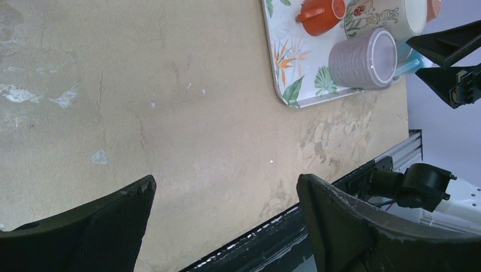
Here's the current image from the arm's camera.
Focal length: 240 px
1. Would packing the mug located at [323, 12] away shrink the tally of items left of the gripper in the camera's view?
no
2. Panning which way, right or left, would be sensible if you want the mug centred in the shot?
right
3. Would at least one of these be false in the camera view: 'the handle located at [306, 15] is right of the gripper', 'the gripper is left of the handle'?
no
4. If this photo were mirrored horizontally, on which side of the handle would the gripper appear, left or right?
right
